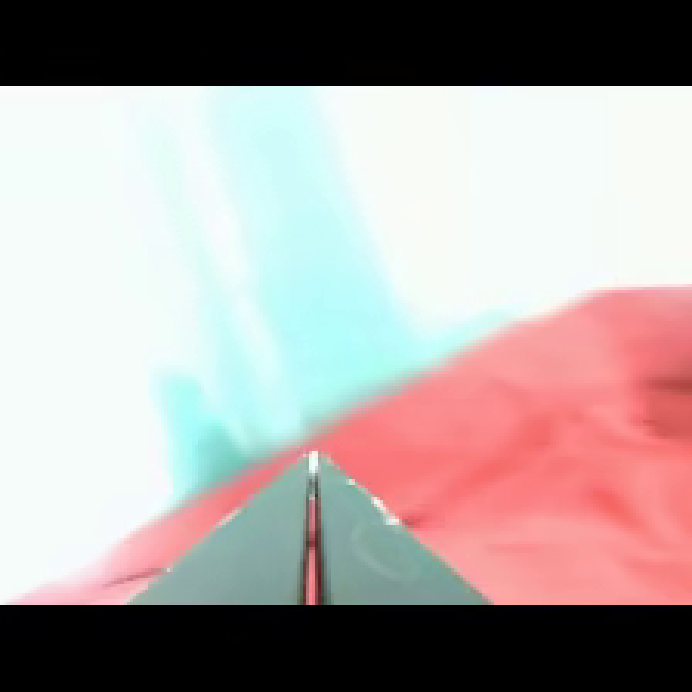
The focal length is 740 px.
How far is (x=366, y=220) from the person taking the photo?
365 mm

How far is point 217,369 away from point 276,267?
56 mm

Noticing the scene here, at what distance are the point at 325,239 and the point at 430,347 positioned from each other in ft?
0.245

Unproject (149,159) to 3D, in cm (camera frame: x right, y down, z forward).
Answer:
(-8.2, -9.5, 35.2)

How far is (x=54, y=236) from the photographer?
1.127ft

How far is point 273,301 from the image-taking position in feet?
1.167

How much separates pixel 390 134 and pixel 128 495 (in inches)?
8.50

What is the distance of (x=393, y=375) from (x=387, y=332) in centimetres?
2.1

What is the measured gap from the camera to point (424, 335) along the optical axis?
1.211 feet

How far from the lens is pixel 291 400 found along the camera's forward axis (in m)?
0.356

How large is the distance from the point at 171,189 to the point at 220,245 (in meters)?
0.035

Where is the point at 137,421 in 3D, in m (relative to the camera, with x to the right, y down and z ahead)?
(-0.086, 0.030, 0.344)

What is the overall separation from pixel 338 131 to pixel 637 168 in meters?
0.168

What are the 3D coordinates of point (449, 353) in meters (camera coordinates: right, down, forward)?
(0.063, -0.002, 0.371)

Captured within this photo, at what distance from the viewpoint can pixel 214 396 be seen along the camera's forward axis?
35.0 centimetres

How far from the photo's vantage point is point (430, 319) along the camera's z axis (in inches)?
14.57

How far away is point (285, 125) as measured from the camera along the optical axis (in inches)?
14.18

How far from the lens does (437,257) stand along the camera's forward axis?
1.217 ft
